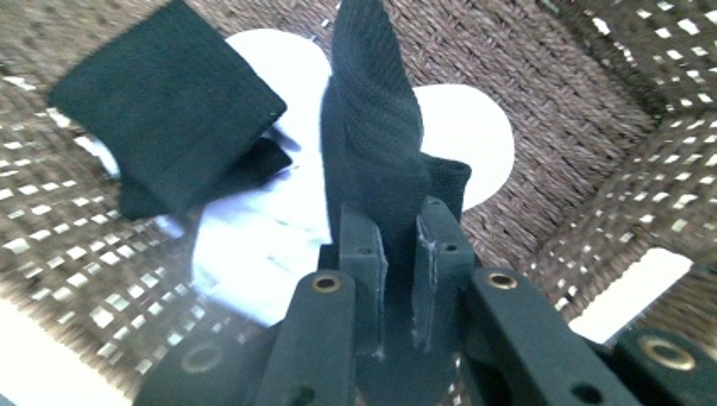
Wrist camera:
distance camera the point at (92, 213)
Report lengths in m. 0.176 meters
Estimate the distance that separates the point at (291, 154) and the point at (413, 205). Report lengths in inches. 5.0 inches
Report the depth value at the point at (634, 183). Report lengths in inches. 7.7 inches
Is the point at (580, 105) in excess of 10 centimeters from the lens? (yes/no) yes
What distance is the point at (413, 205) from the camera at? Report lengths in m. 0.096 meters
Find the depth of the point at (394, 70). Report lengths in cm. 9.4 centimeters
